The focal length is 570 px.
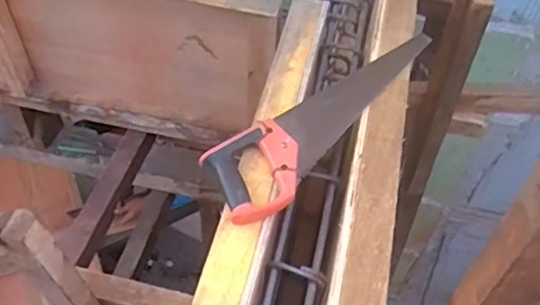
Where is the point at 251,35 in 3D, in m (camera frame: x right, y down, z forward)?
(-0.034, -0.217, 1.062)

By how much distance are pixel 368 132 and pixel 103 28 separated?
0.609 meters

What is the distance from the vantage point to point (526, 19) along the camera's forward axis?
80.34 inches

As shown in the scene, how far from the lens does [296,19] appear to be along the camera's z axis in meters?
1.003

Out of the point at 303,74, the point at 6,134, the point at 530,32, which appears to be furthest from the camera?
the point at 530,32

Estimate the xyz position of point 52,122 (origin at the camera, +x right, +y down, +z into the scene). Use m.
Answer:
(-0.584, -0.080, 1.539)

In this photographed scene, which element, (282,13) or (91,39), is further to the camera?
(91,39)

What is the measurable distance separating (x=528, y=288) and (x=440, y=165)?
231.0cm

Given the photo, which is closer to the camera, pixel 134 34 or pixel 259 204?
pixel 259 204

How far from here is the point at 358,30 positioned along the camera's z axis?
1089 mm

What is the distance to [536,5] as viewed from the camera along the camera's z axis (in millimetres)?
2002

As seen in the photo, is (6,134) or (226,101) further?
(6,134)

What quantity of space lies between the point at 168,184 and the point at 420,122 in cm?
66.6

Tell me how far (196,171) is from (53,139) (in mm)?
405

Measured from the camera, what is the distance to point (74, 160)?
5.022ft

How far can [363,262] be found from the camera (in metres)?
0.722

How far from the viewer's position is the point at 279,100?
0.877 m

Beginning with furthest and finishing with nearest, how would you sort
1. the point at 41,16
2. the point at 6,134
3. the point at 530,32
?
the point at 530,32
the point at 6,134
the point at 41,16

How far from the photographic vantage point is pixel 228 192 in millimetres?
754

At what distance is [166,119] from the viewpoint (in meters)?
1.322

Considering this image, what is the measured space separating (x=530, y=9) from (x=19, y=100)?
1.689m

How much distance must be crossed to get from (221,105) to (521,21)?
132.2 centimetres

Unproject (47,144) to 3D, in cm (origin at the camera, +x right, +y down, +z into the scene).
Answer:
(-60.9, -2.2, 156.6)
